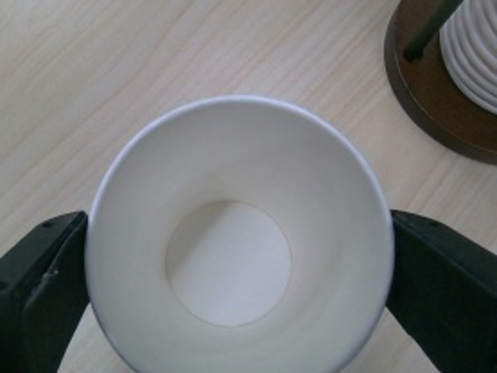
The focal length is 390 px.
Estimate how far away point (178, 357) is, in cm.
9.2
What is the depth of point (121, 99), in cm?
18.8
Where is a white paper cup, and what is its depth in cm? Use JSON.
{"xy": [239, 259], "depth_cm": 12.6}
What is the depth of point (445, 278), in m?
0.07
